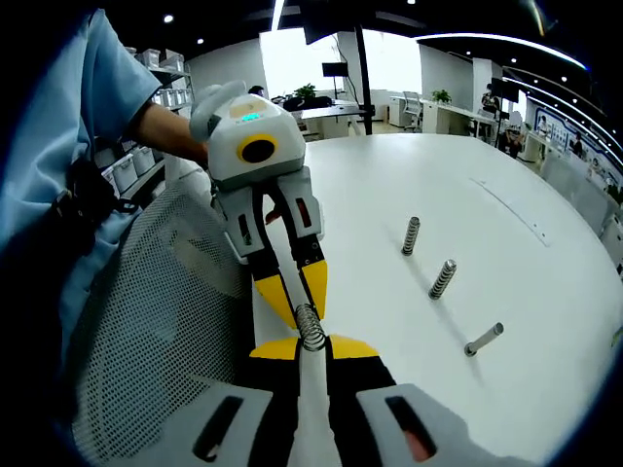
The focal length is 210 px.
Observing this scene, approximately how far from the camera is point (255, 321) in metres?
0.219

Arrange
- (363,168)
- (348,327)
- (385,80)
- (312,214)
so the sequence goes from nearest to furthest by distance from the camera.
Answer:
(312,214), (348,327), (363,168), (385,80)

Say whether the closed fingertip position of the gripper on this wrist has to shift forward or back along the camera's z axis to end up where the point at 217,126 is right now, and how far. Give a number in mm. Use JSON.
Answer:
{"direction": "back", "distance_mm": 20}

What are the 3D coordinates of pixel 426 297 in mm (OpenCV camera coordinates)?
(135, 68, 217)

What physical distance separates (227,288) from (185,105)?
9.984ft

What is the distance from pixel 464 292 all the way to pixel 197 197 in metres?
0.390

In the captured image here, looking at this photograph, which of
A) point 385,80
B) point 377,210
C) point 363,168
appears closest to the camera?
point 377,210

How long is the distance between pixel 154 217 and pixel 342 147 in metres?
0.611

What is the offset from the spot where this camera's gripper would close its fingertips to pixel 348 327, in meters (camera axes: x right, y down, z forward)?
(0.032, 0.031, 0.080)

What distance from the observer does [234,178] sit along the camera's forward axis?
14.4 centimetres

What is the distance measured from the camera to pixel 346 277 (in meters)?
0.256

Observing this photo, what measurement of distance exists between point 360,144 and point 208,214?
1.900 ft

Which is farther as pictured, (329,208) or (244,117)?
(329,208)

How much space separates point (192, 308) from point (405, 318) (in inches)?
9.38

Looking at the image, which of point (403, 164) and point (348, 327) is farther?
point (403, 164)

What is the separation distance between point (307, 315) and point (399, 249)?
0.625ft

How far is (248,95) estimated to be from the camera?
0.118m

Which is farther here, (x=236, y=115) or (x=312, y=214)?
(x=312, y=214)

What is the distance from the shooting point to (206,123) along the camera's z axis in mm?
113

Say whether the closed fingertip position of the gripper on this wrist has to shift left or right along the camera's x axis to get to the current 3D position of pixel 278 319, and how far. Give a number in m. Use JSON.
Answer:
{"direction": "left", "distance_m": 0.046}

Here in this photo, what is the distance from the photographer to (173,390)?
0.365 feet

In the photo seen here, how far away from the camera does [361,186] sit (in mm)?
425

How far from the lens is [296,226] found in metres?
0.163

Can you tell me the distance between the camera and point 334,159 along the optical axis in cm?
56.1

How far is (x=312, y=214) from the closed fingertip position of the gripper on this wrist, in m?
0.093

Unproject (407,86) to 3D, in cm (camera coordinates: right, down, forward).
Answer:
(213.6, -359.5, 340.1)

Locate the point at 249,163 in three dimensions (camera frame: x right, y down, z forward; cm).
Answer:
(-4.7, -5.5, 13.4)
